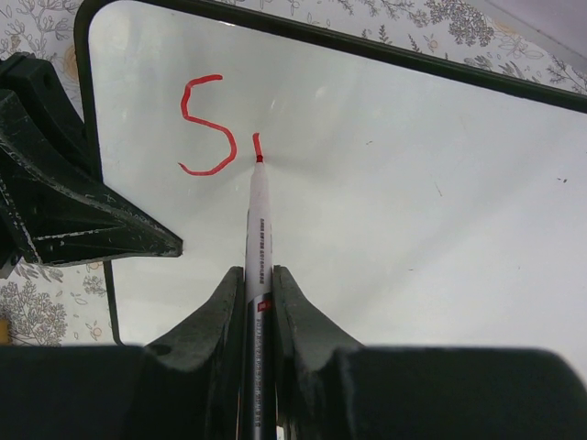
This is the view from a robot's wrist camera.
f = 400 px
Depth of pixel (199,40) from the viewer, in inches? 5.9 in
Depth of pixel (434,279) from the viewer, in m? 0.245 m
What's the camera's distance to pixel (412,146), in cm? 18.0 cm
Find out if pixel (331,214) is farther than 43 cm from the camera no
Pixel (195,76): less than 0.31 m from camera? yes
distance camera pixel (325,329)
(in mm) 86 mm
